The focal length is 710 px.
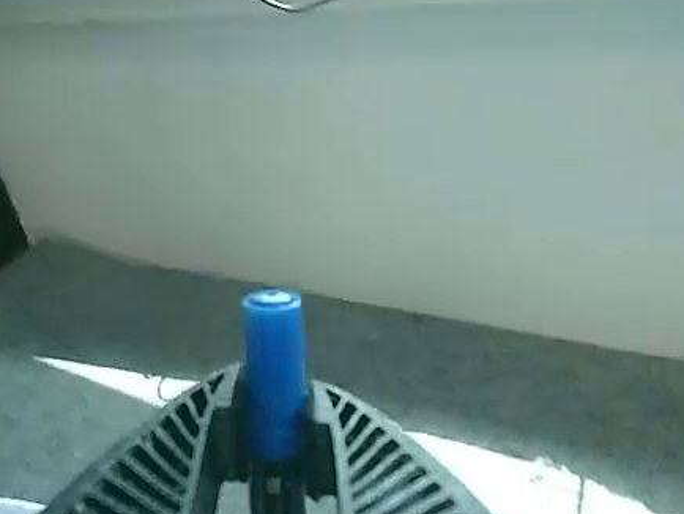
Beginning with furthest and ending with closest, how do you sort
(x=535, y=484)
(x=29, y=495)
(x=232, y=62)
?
(x=232, y=62)
(x=29, y=495)
(x=535, y=484)

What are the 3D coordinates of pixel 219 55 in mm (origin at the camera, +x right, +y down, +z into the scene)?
(-88, -144, 508)

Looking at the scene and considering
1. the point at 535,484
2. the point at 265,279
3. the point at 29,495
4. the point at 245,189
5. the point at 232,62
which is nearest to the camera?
the point at 535,484

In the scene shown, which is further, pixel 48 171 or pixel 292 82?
pixel 48 171

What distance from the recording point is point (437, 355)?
51.8 cm

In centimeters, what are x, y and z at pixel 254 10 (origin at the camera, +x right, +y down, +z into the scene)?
(-5.4, -15.2, 43.8)

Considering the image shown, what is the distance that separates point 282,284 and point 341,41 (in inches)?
9.27

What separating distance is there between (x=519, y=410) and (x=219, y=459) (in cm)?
37.7

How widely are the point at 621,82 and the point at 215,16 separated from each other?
0.267 meters

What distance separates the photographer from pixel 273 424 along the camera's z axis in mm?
120

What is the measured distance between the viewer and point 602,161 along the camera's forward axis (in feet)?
1.404

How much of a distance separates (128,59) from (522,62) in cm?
30.6

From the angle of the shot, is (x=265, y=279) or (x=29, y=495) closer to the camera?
(x=29, y=495)

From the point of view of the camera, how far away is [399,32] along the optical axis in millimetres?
436

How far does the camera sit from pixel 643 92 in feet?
1.293

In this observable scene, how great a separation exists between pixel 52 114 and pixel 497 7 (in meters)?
0.416

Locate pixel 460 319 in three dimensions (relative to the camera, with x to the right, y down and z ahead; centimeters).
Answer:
(9.1, 4.8, 54.7)

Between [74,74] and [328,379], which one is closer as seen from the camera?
[328,379]

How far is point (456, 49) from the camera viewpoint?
0.427 metres

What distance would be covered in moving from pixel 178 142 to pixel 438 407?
0.297 m

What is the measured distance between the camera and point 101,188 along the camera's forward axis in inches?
25.97

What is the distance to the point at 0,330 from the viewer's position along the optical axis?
0.632 metres

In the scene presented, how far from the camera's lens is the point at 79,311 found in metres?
0.638
